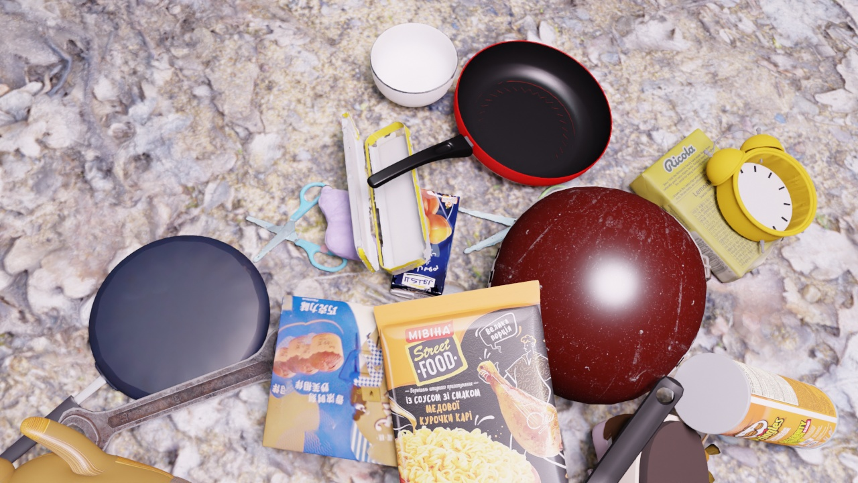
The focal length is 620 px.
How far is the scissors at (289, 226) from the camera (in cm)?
75.4
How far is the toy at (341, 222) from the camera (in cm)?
74.1
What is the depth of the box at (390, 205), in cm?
72.5
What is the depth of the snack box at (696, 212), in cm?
79.6
